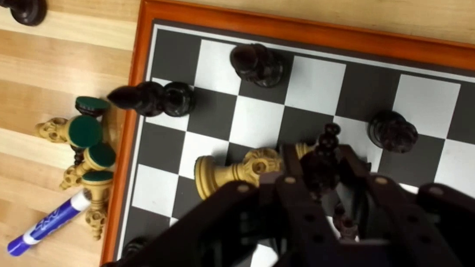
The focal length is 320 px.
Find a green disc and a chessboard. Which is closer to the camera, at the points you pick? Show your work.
Green disc: at (85, 128), depth ≈ 28.2 cm
Chessboard: at (460, 87), depth ≈ 22.4 cm
Depths: 22.4 < 28.2
Answer: chessboard
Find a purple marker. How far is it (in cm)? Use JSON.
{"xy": [78, 204], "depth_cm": 30.4}
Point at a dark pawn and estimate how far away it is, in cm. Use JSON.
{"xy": [27, 5], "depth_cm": 30.6}
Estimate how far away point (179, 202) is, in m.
0.279
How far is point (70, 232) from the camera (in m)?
0.333
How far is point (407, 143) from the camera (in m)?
0.188
